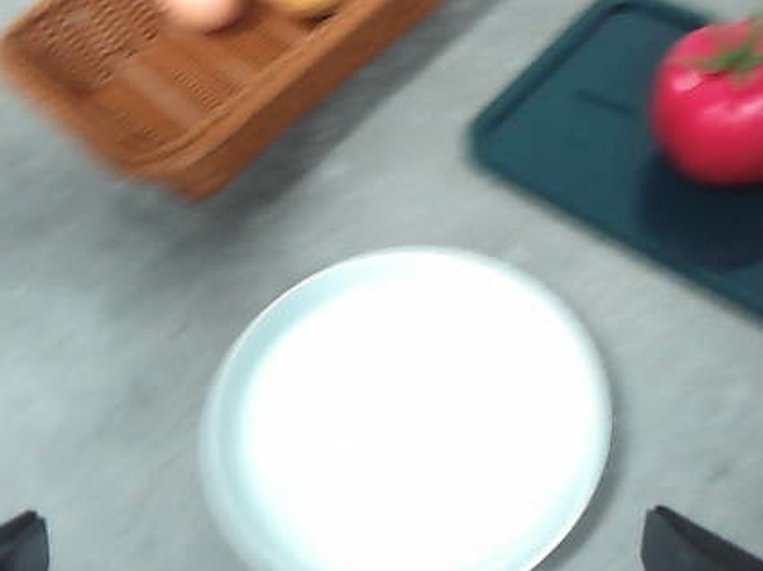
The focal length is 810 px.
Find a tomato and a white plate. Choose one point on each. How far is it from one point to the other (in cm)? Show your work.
Tomato: at (751, 90), depth ≈ 37.0 cm
White plate: at (408, 413), depth ≈ 39.1 cm
Gap in the image plane ≈ 21.4 cm
Depth gap = 39.1 − 37.0 = 2.1 cm
Total distance = √(gap in the image plane² + depth gap²) = √(21.4² + 2.1²) = 21.5 cm
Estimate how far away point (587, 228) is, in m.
0.43
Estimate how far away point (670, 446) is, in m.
0.36
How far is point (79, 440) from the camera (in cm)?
42.8
